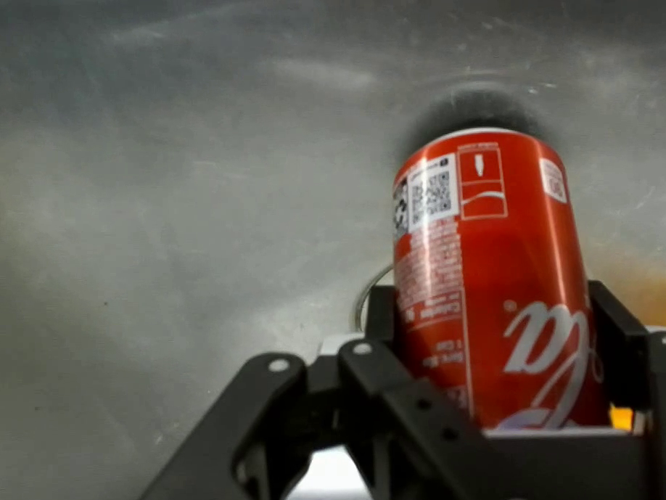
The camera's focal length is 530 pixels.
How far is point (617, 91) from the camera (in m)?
0.161
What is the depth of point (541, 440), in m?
0.095
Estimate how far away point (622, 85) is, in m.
0.160
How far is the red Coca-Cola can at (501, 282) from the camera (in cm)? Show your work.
Real size ≈ 5.1 cm
Endpoints: (396, 301), (583, 269)
Size in pixels = √((583 - 396)² + (301 - 269)²) = 190 px
Distance = focal length · real size / size in pixels = 530 · 5.1 / 190 = 14.2 cm
